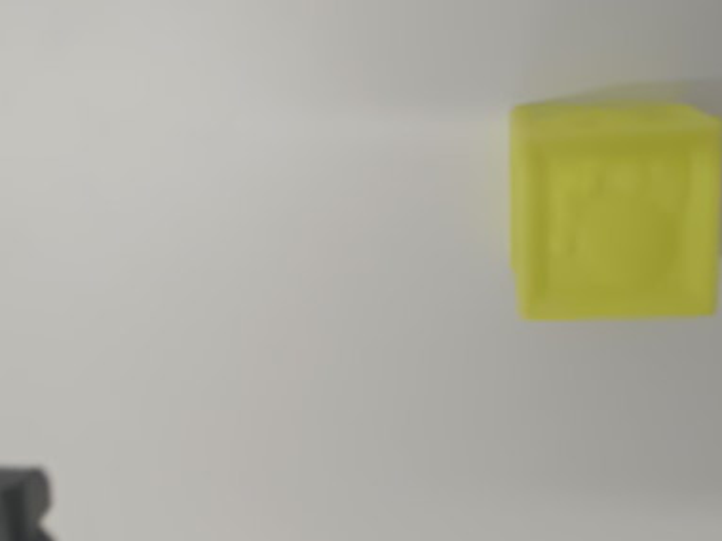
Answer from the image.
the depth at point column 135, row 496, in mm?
About 351 mm

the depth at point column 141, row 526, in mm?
About 353 mm

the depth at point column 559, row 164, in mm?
About 255 mm

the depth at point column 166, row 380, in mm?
About 338 mm

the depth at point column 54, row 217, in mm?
About 326 mm

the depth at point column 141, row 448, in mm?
About 345 mm

